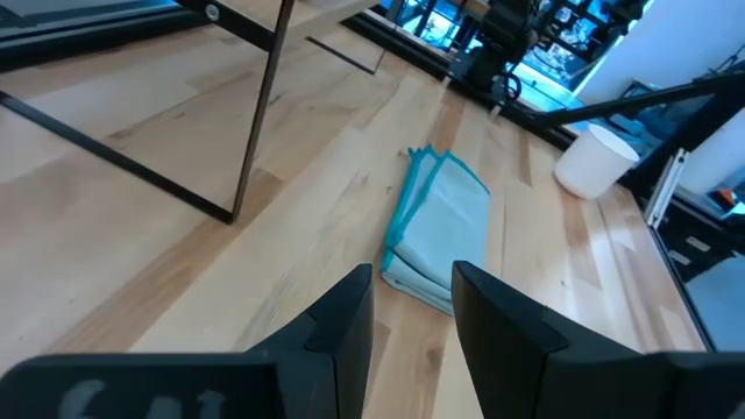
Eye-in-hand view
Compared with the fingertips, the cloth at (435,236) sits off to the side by 4.4 centimeters right.
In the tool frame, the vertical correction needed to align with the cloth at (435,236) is 8.4 centimeters down.
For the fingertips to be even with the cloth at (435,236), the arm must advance 22.3 centimeters.
